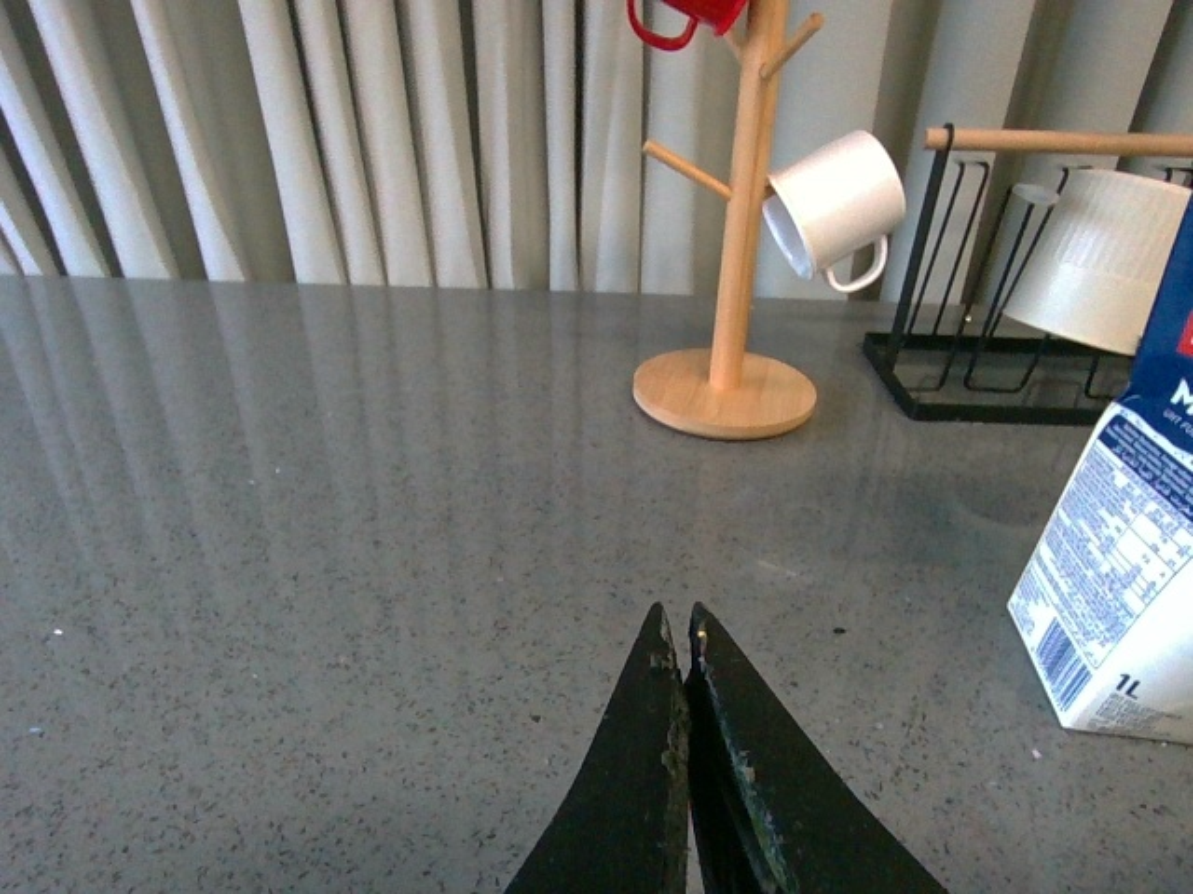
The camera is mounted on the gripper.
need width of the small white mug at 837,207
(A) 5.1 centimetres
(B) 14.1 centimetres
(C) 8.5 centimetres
C

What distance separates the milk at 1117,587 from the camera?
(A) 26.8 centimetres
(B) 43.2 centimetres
A

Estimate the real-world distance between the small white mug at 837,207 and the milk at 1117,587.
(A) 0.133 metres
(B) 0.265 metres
B

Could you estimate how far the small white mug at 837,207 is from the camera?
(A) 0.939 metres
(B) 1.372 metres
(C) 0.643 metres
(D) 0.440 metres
D

